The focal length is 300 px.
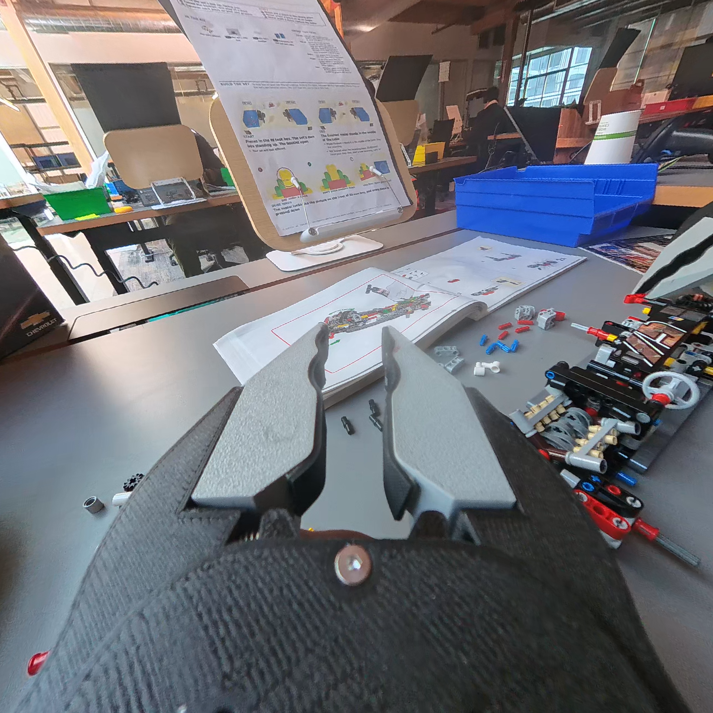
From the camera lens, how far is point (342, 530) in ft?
0.565

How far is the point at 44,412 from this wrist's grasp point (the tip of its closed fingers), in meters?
0.336

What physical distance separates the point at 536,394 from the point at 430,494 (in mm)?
222

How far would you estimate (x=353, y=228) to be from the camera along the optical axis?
0.512m

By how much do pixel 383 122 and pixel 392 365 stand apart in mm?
647

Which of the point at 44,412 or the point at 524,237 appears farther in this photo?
the point at 524,237

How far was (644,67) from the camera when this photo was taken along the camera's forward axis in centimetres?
461.0

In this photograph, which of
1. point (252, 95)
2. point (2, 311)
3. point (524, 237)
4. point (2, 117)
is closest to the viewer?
point (2, 311)

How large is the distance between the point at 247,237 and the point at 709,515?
215.2cm

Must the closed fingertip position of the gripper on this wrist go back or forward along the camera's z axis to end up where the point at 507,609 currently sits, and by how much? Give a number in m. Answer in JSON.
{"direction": "back", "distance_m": 0.107}

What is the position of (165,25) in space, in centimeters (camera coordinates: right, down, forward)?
(-287.3, -497.5, 449.0)

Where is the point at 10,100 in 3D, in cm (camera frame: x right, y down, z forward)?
(-509.3, -378.0, 440.9)

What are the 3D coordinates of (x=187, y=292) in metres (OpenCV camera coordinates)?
(-0.295, -0.113, 0.523)

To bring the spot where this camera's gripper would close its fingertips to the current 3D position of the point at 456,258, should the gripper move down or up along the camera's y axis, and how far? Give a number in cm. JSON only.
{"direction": "up", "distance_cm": 15.2}

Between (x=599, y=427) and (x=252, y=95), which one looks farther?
(x=252, y=95)

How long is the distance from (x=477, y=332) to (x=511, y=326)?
40 mm

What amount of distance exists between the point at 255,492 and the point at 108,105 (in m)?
1.664

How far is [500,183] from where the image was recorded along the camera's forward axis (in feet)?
1.865

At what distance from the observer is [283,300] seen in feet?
1.475

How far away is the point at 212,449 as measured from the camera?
2.91 inches

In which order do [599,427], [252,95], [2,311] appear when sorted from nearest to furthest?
[599,427], [2,311], [252,95]

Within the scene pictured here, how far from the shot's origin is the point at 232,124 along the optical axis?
1.430 feet

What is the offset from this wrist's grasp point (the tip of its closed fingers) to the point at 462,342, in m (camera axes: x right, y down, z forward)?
(0.112, 0.001, 0.162)

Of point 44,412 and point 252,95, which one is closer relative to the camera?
point 44,412

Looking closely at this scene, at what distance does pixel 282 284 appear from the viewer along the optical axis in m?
0.507

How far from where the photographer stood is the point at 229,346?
347mm

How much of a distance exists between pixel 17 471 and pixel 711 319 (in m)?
0.537
